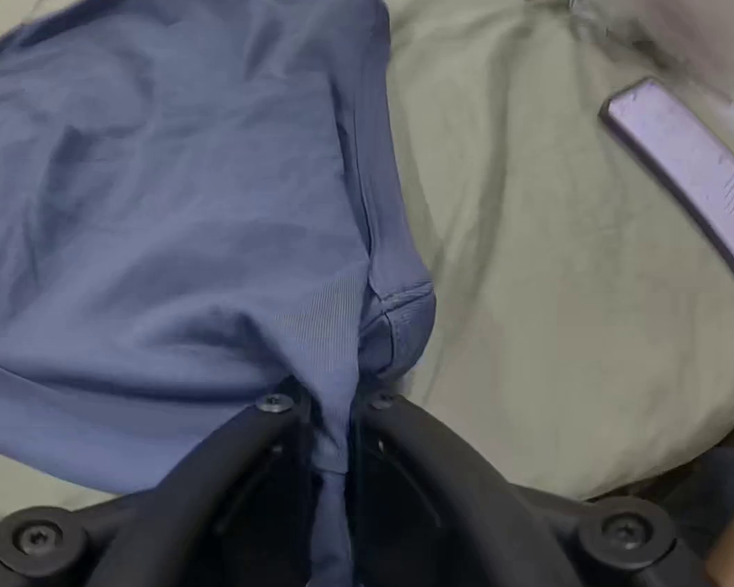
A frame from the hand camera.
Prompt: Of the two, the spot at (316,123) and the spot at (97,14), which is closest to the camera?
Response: the spot at (316,123)

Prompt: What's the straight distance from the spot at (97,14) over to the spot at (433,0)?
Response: approximately 12.6 inches

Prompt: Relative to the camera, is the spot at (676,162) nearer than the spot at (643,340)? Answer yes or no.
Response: no

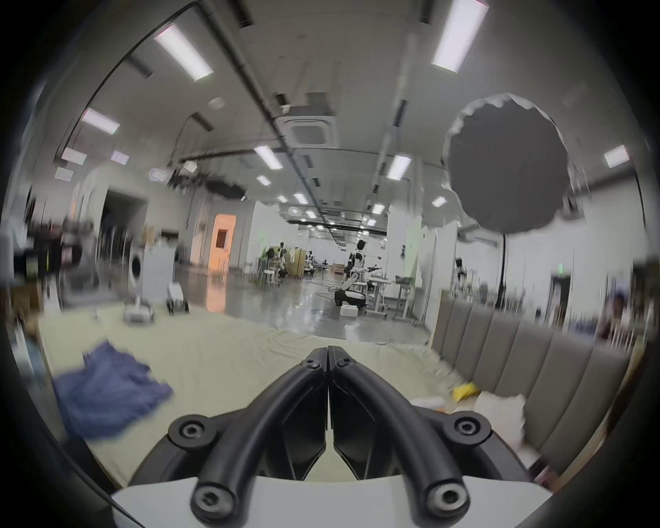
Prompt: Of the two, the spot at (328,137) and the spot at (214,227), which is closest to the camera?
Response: the spot at (328,137)

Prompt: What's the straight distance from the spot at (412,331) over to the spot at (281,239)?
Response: approximately 243.7 inches

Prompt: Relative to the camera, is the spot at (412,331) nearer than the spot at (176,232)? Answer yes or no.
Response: yes

